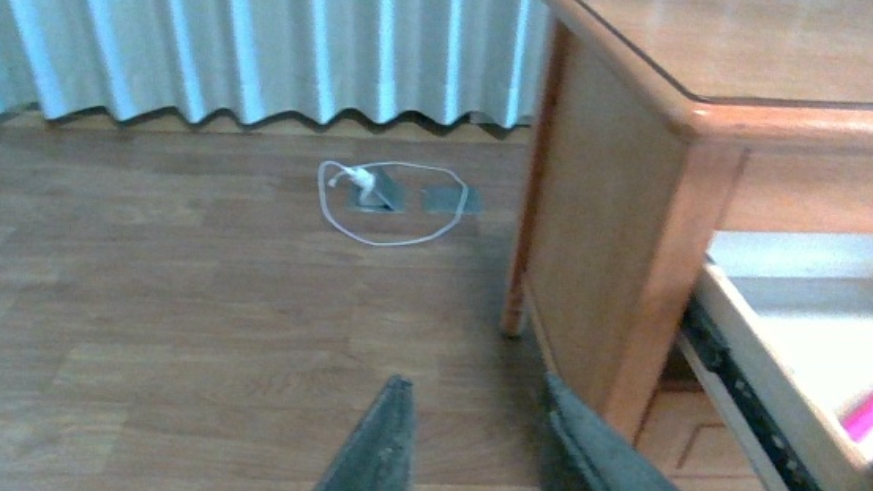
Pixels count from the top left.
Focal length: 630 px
Q: What's the along-axis gap between the gripper tips and the nightstand at [619, 221] in cm?
A: 37.7cm.
Q: How far do I shift left or right to line up with the nightstand at [619, 221] in cm?
A: Right by 16.2cm.
